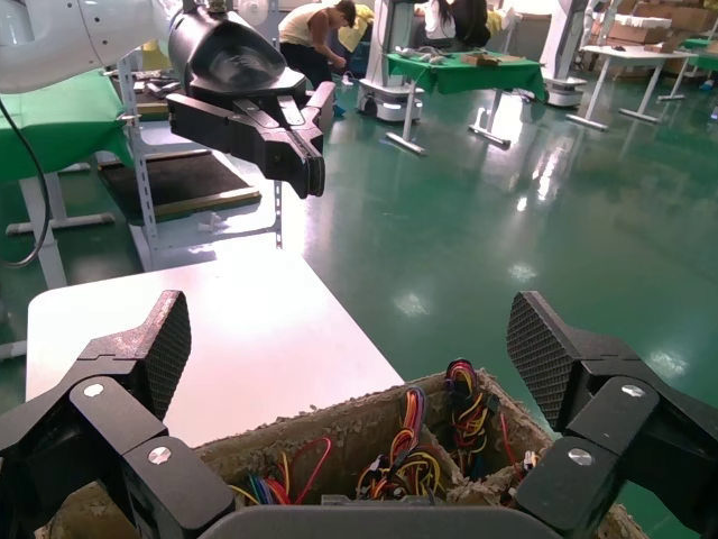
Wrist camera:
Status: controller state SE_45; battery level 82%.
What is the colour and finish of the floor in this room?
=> The floor is green and has a glossy, reflective finish.
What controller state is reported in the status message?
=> SE_45
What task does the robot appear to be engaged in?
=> Apparently picking or sorting bundles of wires.
Length of the straight line joining the box located at (320, 427) and pixel (183, 172)?
=> 1.65 m
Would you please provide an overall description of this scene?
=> The photo shows a large indoor workspace with a glossy green floor, several tables and a few people in the background. In the foreground, the open jaws of a black gripper are positioned around a worn, brown, open container holding bundles of multicoloured wires. A white table and another robotic arm with a black gripper are visible on the left.
